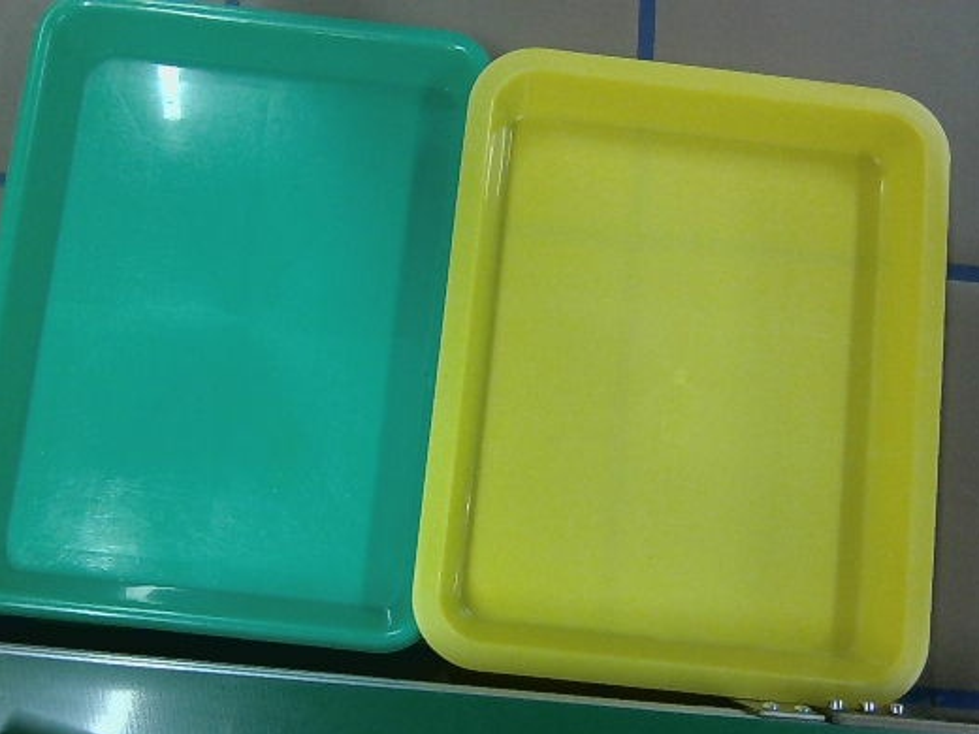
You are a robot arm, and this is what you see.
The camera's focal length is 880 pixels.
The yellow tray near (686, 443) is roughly 26 centimeters across.
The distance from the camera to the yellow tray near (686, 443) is 48 centimeters.
